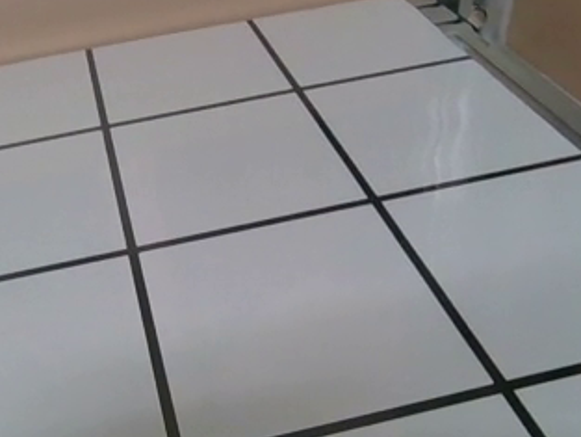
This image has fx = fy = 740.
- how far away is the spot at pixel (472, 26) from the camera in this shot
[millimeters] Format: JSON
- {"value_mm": 481}
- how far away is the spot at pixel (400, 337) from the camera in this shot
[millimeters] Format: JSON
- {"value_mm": 247}
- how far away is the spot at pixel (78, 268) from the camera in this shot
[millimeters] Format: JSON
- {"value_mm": 275}
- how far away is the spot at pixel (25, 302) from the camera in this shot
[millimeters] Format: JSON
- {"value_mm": 261}
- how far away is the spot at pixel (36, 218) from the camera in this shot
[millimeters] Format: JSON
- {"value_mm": 301}
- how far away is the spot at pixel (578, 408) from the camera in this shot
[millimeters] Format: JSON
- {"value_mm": 225}
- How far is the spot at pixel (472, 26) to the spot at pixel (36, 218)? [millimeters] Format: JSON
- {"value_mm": 308}
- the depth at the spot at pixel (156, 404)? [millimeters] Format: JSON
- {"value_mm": 225}
